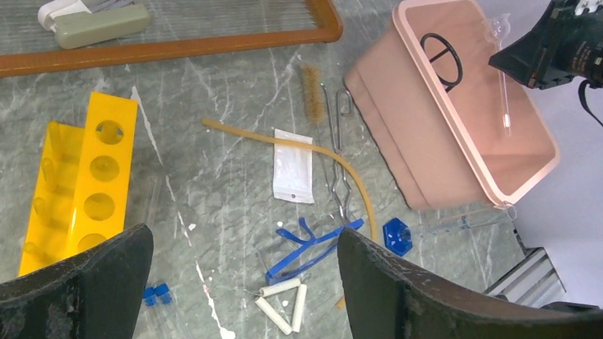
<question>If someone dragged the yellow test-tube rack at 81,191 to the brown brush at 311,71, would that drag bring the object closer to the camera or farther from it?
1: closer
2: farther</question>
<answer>2</answer>
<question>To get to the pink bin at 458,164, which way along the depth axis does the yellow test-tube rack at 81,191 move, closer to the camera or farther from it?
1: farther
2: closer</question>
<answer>1</answer>
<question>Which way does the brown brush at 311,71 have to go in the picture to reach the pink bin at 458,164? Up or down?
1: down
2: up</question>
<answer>1</answer>
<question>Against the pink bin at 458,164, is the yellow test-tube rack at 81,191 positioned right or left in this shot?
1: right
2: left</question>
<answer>2</answer>
